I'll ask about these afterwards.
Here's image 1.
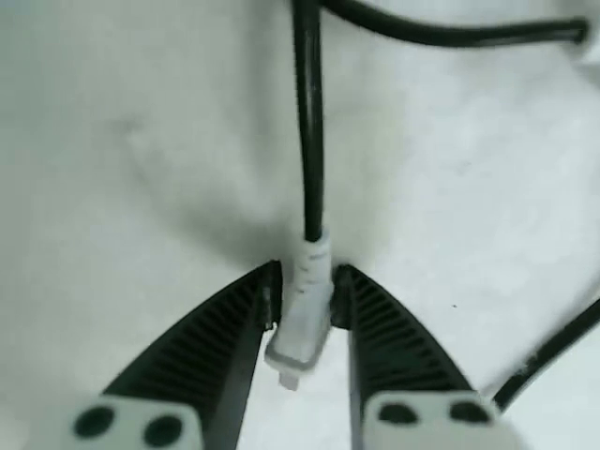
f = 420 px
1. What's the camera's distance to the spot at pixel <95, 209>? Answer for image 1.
Depth: 4.9 inches.
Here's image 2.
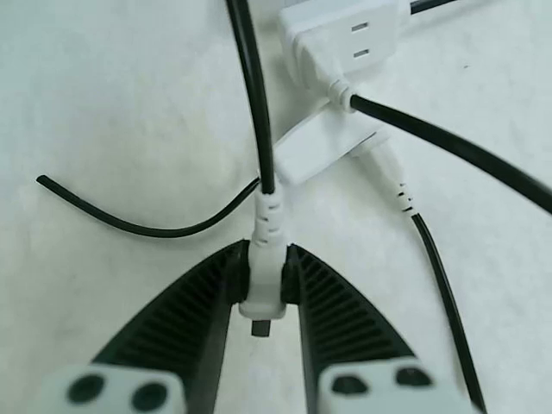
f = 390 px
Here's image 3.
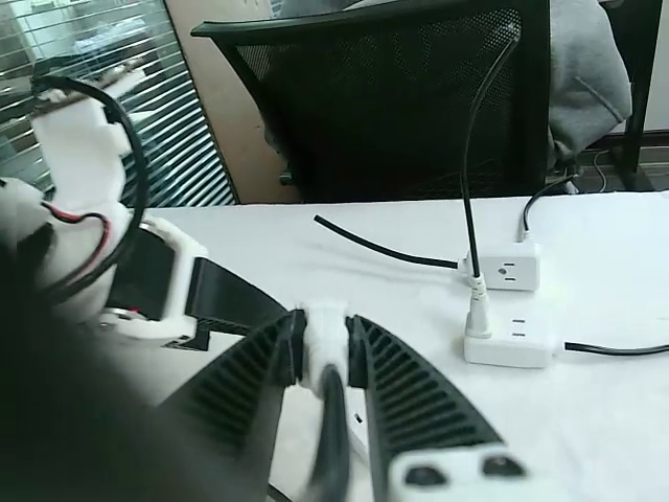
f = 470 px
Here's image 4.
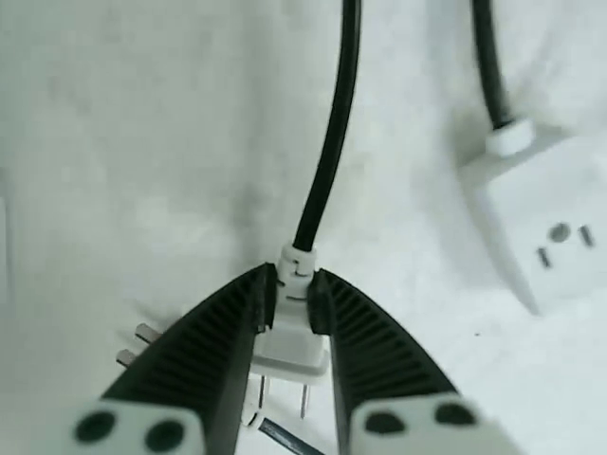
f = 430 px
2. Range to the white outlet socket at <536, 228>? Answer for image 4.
4.6 inches.
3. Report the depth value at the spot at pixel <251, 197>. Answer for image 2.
The depth is 7.1 inches.
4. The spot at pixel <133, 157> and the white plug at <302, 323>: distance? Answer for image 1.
My estimate is 2.7 inches.
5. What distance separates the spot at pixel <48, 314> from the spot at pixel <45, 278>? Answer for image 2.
Looks like 0.7 inches.
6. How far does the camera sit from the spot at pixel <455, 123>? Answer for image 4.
Roughly 4.9 inches.
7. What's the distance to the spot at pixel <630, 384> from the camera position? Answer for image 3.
Its depth is about 10.0 inches.
